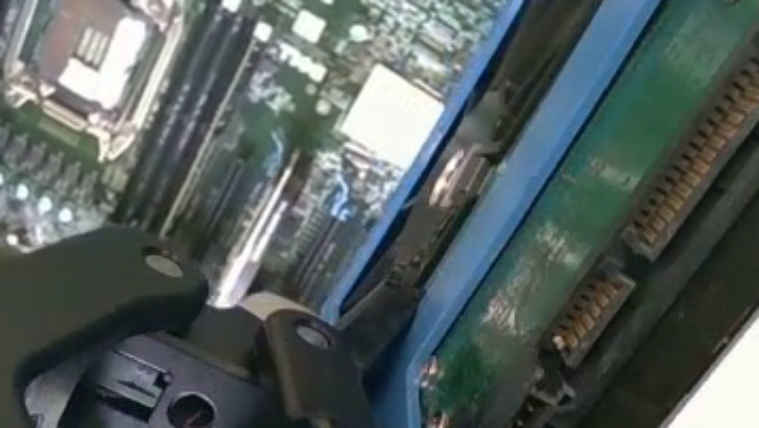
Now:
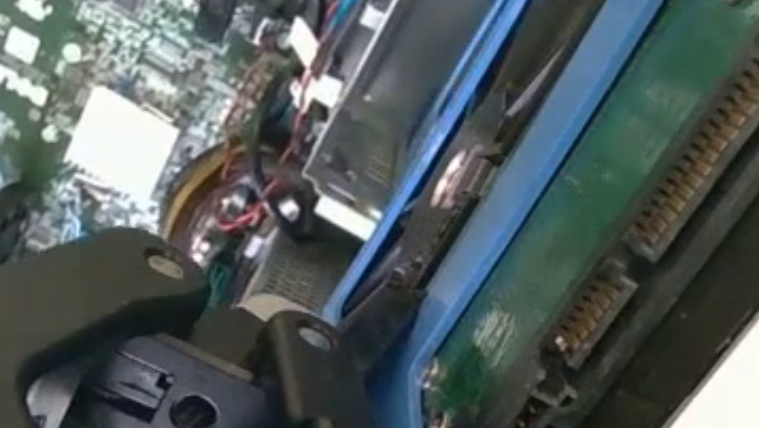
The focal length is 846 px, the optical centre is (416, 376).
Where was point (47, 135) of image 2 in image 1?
[320, 108]
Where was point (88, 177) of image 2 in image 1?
[356, 147]
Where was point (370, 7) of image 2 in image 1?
out of view
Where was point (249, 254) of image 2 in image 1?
hidden
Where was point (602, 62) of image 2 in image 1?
moved
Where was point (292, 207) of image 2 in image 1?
hidden
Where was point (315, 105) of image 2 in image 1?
hidden
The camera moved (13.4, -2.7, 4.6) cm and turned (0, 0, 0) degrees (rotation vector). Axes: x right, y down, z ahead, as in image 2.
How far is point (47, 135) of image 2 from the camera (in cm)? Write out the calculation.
Match in image 1: (320, 108)
Lens distortion: small
With the camera's turn undone = (320, 108) rotated by (0, 0, 0) degrees = (320, 108)
Disparity in x = 320 − 47 = 273 px
Pixels from centre = 320 − 416 = -96 px
Depth = (focal length × move right − pixels from centre × move ahead) ÷ disparity = (846 × 13.4 − (-96) × 4.6) ÷ 273 = (11336.4 − (-441.6)) ÷ 273 = 11778 ÷ 273 = 43.1 cm
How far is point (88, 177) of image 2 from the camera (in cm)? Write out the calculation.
Match in image 1: (356, 147)
Lens distortion: small
With the camera's turn undone = (356, 147) rotated by (0, 0, 0) degrees = (356, 147)
Disparity in x = 356 − 88 = 268 px
Pixels from centre = 356 − 416 = -60 px
Depth = (focal length × move right − pixels from centre × move ahead) ÷ disparity = (846 × 13.4 − (-60) × 4.6) ÷ 268 = (11336.4 − (-276)) ÷ 268 = 11612.4 ÷ 268 = 43.3 cm
